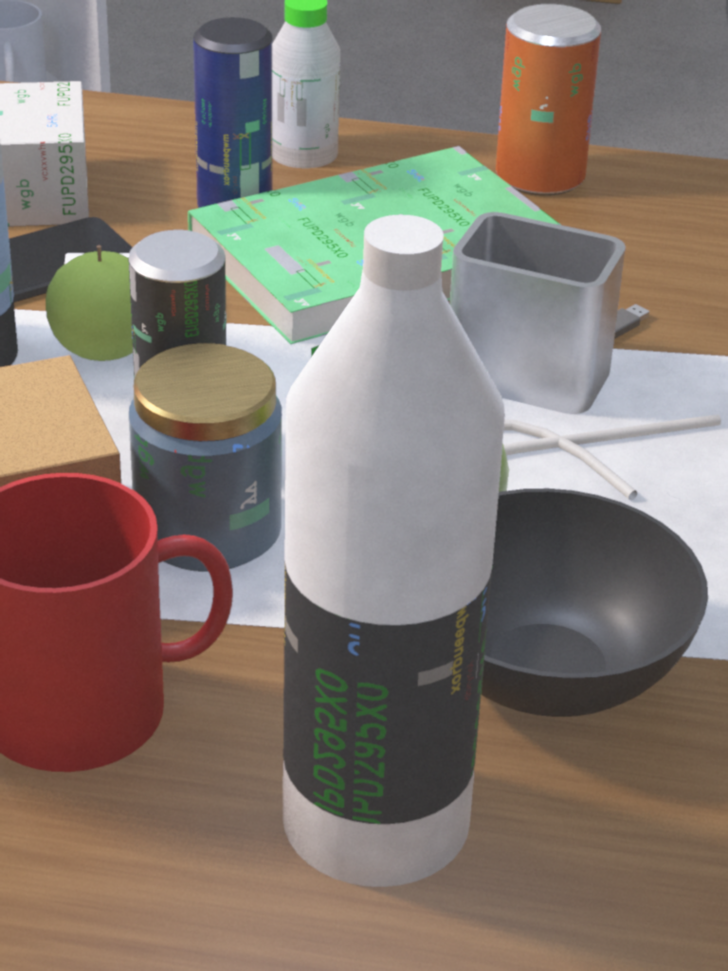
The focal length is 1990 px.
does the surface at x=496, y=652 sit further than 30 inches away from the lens yep
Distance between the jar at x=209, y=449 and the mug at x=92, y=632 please 6.0 inches
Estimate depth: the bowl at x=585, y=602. About 41.4 inches from the camera.
